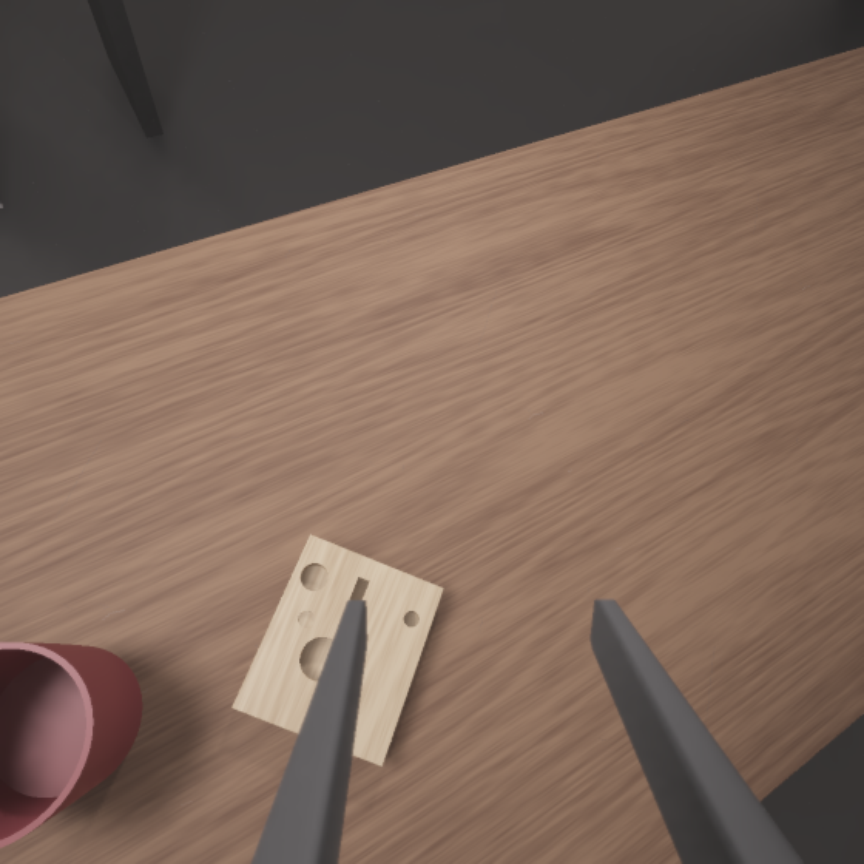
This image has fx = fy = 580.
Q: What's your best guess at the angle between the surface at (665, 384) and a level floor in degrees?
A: ~0 deg
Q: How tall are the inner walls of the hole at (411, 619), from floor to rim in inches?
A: ~0.5 in
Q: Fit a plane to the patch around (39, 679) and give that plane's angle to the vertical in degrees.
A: ~90 deg
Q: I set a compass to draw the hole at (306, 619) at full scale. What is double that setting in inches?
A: ~0.5 in
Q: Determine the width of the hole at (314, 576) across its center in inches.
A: ~0.8 in
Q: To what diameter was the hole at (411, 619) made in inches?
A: ~0.5 in
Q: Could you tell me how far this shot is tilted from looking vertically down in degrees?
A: ~22 deg
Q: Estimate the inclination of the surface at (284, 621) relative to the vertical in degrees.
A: ~90 deg
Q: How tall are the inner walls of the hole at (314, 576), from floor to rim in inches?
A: ~0.5 in
